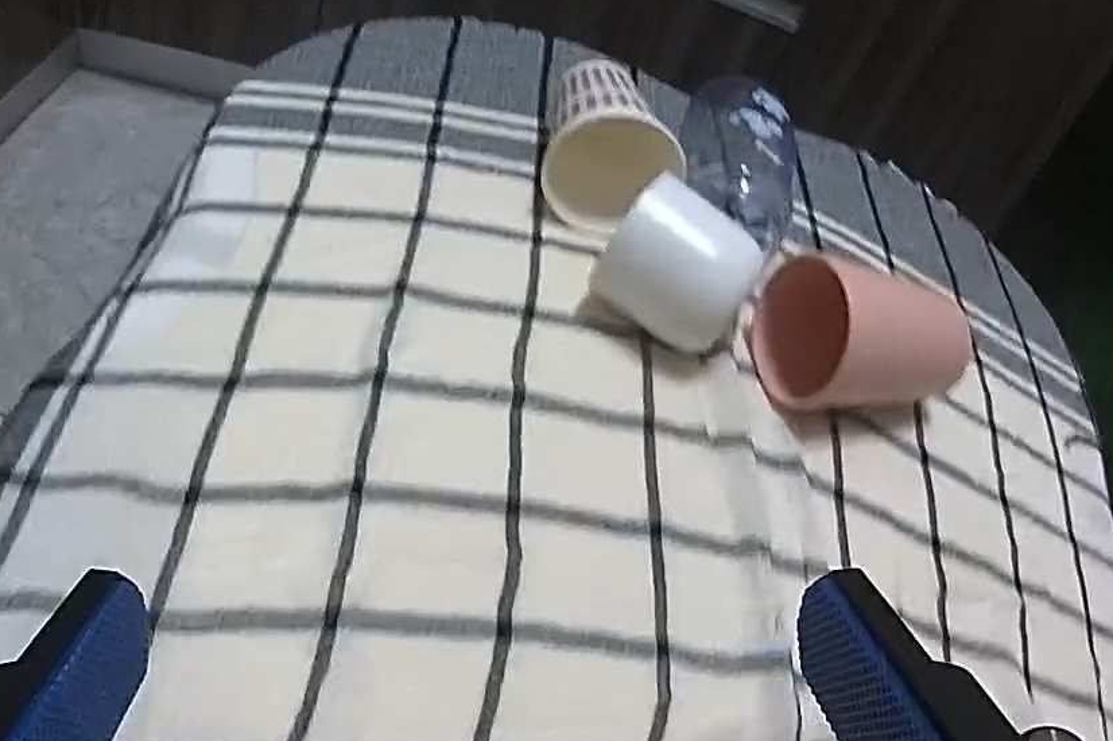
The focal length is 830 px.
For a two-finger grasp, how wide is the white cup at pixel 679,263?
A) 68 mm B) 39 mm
A

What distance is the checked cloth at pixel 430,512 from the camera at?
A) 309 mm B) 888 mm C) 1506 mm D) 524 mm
A

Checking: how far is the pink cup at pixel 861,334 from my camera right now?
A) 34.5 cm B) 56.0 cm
A

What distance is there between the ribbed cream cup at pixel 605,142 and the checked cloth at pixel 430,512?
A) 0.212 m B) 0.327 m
A

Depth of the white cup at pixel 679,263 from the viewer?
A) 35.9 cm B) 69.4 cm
A

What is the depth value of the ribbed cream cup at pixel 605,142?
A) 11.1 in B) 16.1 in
B

